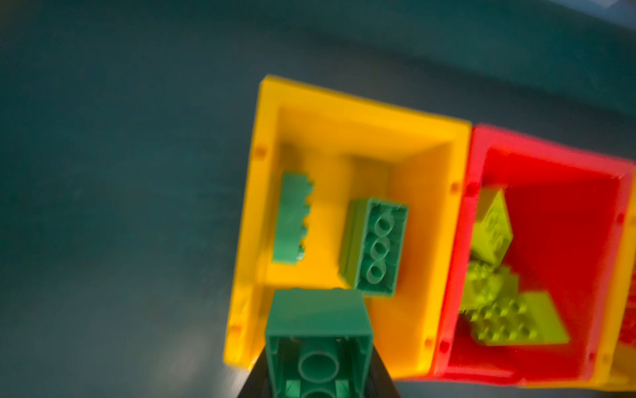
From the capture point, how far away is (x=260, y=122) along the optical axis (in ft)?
0.38

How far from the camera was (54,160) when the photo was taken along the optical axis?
17.3 centimetres

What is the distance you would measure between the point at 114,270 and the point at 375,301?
22.1 cm

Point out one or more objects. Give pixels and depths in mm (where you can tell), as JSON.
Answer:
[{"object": "dark green brick", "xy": [318, 327]}, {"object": "red bin", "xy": [537, 146], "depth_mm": 135}]

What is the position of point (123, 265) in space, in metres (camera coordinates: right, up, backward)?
(-0.158, -0.042, -0.183)

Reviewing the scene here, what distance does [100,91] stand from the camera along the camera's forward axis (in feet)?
0.57

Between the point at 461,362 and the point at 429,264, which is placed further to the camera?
the point at 461,362

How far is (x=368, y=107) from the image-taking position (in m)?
0.12

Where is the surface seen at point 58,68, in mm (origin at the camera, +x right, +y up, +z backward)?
(-195, 102, -170)

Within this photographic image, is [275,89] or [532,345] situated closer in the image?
[275,89]

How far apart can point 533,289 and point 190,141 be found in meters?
0.30

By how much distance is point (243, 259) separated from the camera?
117mm

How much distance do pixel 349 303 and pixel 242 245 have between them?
65 millimetres

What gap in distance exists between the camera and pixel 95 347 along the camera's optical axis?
0.605ft

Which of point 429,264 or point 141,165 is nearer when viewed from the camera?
point 429,264

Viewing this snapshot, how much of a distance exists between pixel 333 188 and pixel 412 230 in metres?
0.07

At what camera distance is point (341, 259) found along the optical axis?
194mm

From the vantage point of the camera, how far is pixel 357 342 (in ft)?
0.23
